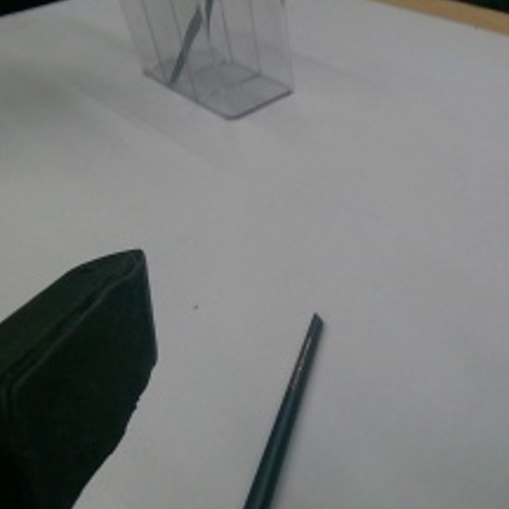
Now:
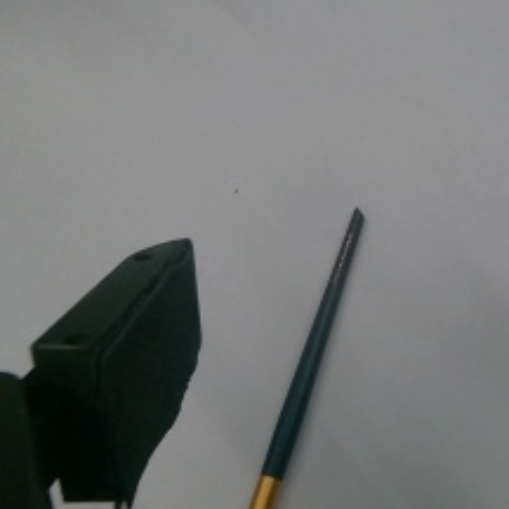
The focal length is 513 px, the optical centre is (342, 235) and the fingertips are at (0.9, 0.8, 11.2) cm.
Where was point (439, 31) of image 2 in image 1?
[392, 158]
